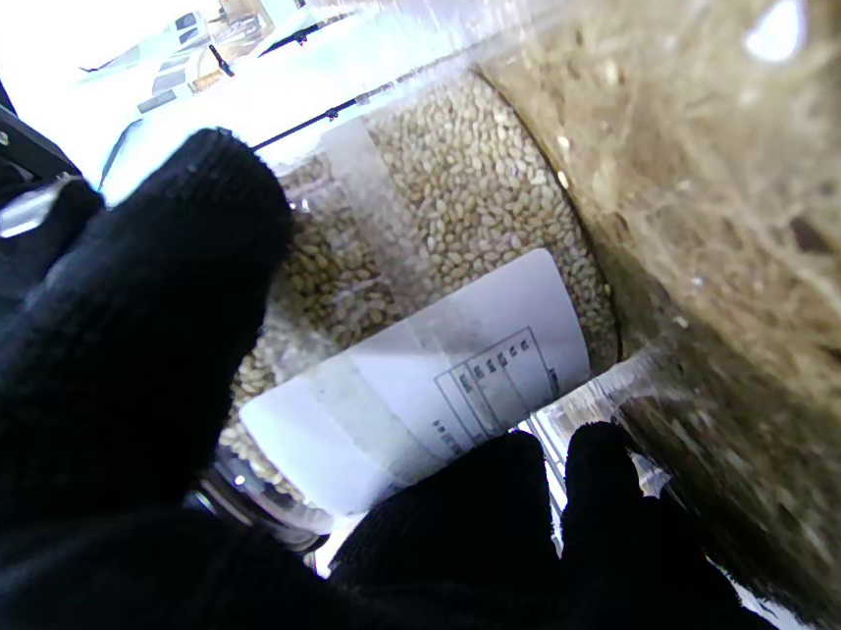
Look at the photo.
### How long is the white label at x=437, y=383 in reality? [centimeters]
6.1

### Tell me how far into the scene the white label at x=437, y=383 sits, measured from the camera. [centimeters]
9.6

